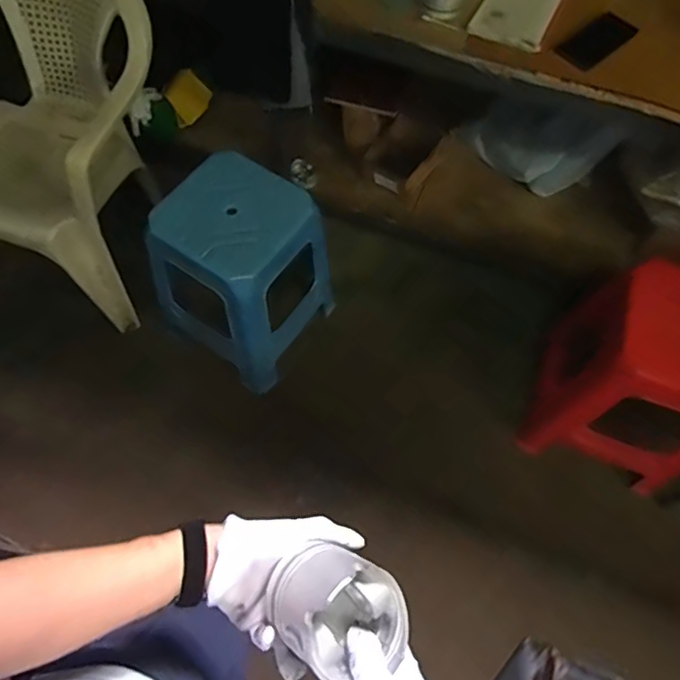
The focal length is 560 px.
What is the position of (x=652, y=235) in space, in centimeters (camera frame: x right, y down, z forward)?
(75.4, -25.2, 135.6)

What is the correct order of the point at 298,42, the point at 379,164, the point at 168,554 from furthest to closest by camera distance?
the point at 379,164
the point at 298,42
the point at 168,554

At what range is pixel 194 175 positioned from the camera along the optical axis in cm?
115.7

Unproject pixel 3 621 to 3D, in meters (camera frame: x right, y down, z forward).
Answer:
(-0.234, 0.195, 0.385)

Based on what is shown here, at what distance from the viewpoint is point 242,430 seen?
1.432 metres

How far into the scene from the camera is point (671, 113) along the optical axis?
1.005m

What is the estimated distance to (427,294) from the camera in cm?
150.3

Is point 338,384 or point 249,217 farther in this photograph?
point 338,384

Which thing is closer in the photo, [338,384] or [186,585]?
[186,585]

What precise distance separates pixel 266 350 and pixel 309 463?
1.049 feet

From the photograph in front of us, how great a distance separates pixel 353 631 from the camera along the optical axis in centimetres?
47.7

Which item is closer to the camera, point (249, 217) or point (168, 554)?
point (168, 554)

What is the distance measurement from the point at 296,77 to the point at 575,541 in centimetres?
118.9

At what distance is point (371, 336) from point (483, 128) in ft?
2.021

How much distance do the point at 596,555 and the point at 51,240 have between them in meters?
1.378

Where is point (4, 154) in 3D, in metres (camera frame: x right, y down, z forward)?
(-0.798, -0.439, 1.289)

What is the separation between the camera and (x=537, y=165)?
1406 mm

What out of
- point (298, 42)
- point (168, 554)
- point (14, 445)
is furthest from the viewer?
point (14, 445)

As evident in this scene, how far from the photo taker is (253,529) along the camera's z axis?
49.7 cm

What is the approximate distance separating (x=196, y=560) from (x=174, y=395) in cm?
95.6

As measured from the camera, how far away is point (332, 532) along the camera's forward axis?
51.8cm

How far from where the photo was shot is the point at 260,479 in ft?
4.670

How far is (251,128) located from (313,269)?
1.327 ft
